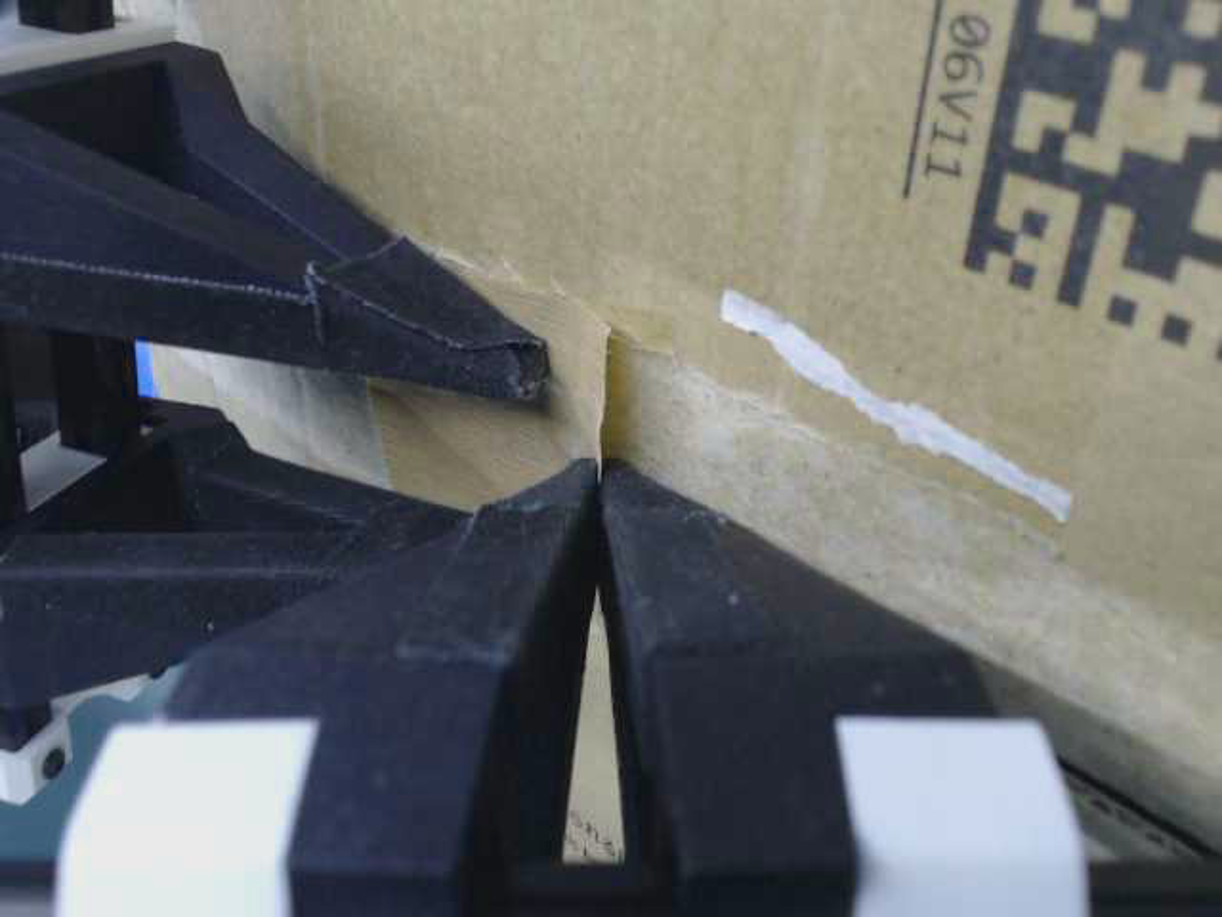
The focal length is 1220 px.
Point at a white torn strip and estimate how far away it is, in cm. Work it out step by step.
Location: (883, 407)
Edge pixels: (719, 303), (1068, 517)
Apparent size = sqrt((1068 - 719)^2 + (517 - 303)^2) = 409 px
Real size ≈ 4.5 cm
Distance from the camera = focal length * real size / apparent size = 1220 * 4.5 / 409 = 13.4 cm
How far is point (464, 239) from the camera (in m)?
0.173
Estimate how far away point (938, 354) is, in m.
0.121
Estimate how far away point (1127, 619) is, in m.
0.116
